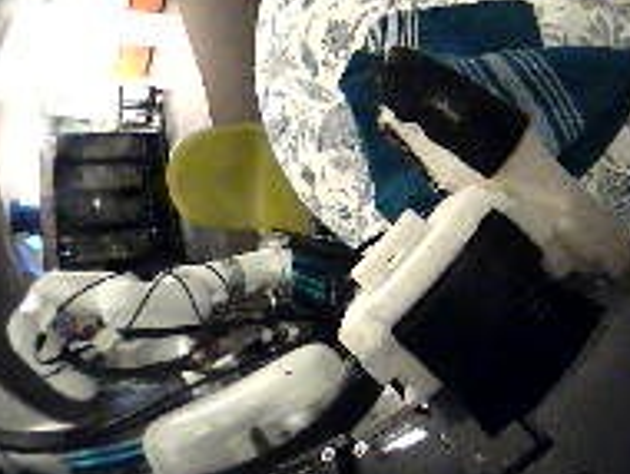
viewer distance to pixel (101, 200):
2834 mm
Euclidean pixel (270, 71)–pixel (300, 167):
244 mm
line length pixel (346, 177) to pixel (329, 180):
37 mm
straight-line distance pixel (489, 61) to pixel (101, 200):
4177 mm
